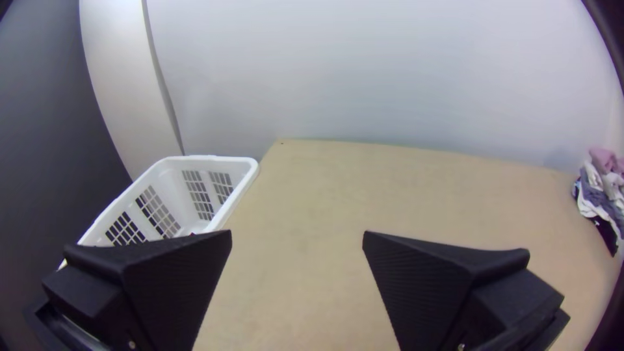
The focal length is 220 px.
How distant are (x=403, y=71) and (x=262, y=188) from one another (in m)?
0.42

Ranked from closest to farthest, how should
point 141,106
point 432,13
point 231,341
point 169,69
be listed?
point 231,341 < point 432,13 < point 169,69 < point 141,106

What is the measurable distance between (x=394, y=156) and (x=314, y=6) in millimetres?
396

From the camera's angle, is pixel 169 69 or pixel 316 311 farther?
pixel 169 69

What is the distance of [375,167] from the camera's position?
0.47m

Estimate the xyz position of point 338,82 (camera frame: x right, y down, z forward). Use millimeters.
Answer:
(101, -233, 494)

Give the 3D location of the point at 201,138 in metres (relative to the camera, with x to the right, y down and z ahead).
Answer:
(-0.319, -0.141, 0.704)

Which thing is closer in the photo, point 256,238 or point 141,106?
point 256,238

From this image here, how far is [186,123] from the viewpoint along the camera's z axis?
0.69 metres

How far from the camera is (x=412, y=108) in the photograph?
1.583 feet

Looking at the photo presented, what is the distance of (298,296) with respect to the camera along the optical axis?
0.864 feet

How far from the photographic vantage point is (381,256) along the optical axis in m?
0.09

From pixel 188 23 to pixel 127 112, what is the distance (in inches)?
20.69

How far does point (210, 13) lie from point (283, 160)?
0.45m

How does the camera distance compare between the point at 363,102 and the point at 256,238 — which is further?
the point at 363,102

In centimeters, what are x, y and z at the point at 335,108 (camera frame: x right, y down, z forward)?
(9.9, -17.8, 53.5)

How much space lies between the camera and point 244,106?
1.925ft

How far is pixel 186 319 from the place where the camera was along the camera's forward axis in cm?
6.1

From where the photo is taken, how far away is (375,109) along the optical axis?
512 millimetres

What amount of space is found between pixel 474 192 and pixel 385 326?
1.122 ft

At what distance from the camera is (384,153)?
50.6 centimetres

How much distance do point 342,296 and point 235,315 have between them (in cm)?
14.1

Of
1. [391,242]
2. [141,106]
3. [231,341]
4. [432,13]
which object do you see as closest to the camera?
[391,242]
